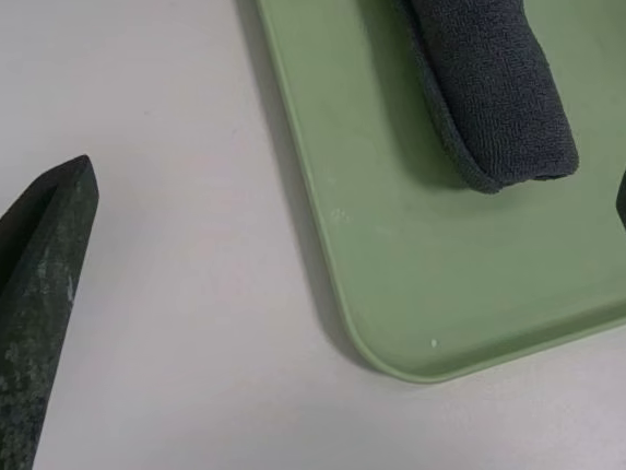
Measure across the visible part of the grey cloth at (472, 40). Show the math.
Physical size ≈ 4.5 cm
Edge pixels: (416, 59), (527, 22)
Size in the image = √((527 - 416)² + (59 - 22)²) = 117 px
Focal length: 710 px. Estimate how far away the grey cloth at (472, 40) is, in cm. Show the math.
Distance = focal length × physical size / size in the image = 710 × 4.5 / 117 = 27.3 cm
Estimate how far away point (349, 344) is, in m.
0.283
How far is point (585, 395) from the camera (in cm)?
29.8
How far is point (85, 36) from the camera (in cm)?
28.6
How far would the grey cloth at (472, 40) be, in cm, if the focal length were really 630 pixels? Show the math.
Distance = focal length × physical size / size in the image = 630 × 4.5 / 117 = 24.2 cm
